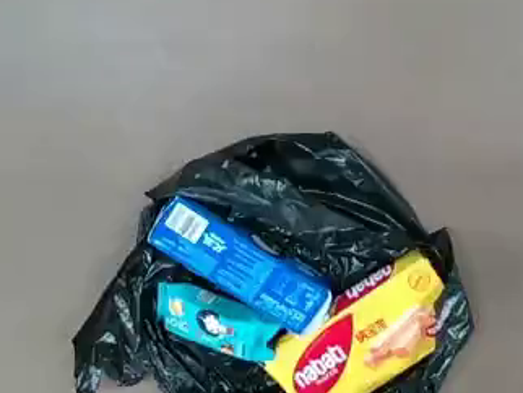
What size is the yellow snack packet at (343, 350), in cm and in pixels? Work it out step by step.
True span ~ 19.6 cm
Edge pixels: (285, 389), (442, 286)
Apparent span = sqrt((442 - 285)**2 + (389 - 286)**2) = 188 px
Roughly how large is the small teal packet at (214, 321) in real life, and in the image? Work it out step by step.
True span ~ 11.8 cm
Edge pixels: (158, 300), (268, 341)
Apparent span = sqrt((268 - 158)**2 + (341 - 300)**2) = 117 px
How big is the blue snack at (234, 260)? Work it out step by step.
True span ~ 18.6 cm
Edge pixels: (160, 216), (326, 316)
Apparent span = sqrt((326 - 160)**2 + (316 - 216)**2) = 194 px
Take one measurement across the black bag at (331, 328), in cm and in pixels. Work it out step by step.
True span ~ 34.6 cm
Edge pixels: (138, 229), (440, 384)
Apparent span = sqrt((440 - 138)**2 + (384 - 229)**2) = 339 px
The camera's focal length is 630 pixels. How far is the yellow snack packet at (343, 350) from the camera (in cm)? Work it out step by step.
Distance from the camera = focal length * true span / apparent span = 630 * 19.6 / 188 = 65.7 cm
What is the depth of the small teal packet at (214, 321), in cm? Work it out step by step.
Distance from the camera = focal length * true span / apparent span = 630 * 11.8 / 117 = 63.5 cm
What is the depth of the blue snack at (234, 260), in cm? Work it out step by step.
Distance from the camera = focal length * true span / apparent span = 630 * 18.6 / 194 = 60.4 cm
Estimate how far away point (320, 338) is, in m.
0.649
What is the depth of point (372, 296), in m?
0.640
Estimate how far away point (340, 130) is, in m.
0.638
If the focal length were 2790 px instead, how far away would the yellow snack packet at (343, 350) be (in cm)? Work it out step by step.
Distance from the camera = focal length * true span / apparent span = 2790 * 19.6 / 188 = 290.9 cm
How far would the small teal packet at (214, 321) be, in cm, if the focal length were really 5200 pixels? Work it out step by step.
Distance from the camera = focal length * true span / apparent span = 5200 * 11.8 / 117 = 524.4 cm
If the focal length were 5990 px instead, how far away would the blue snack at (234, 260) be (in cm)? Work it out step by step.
Distance from the camera = focal length * true span / apparent span = 5990 * 18.6 / 194 = 574.3 cm
